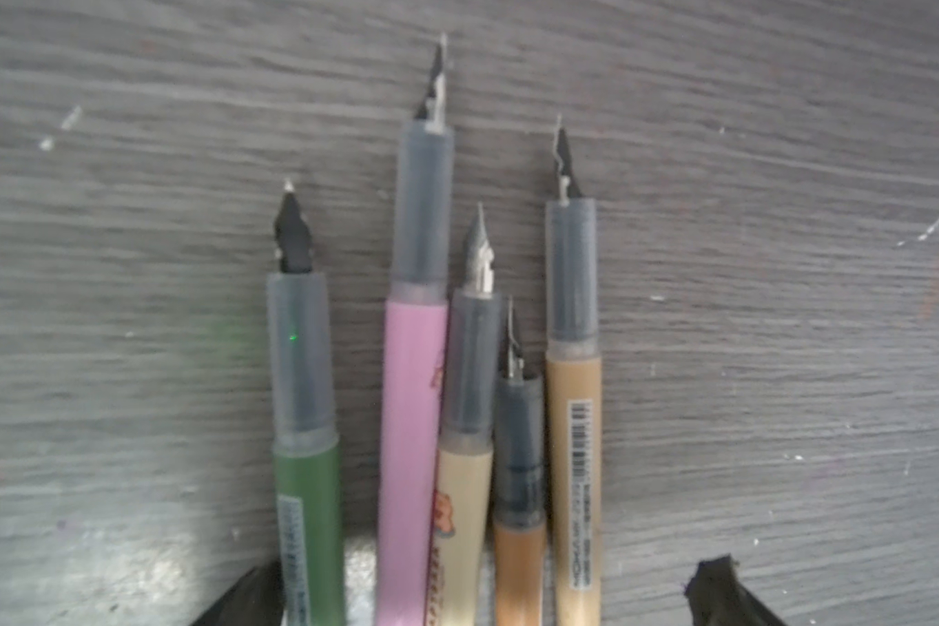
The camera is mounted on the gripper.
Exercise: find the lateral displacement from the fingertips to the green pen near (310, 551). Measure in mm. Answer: 34 left
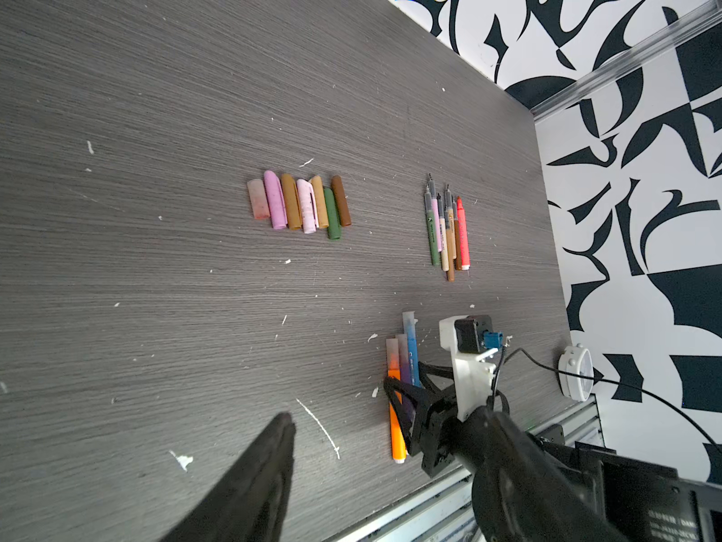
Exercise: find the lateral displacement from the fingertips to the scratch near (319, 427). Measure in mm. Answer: 69 left
